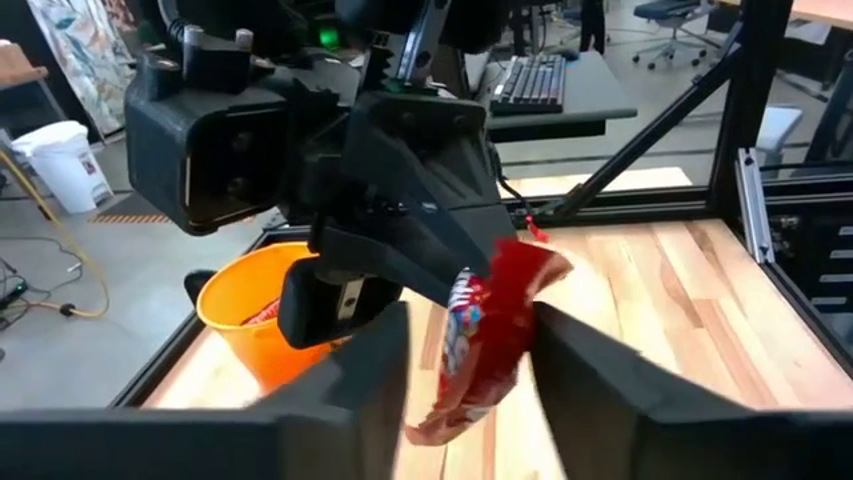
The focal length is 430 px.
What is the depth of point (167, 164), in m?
0.139
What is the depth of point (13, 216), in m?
3.517
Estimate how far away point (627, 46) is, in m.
5.132
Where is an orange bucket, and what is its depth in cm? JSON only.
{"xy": [244, 287], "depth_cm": 51.1}
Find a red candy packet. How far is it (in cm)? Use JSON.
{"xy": [489, 306], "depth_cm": 10.1}
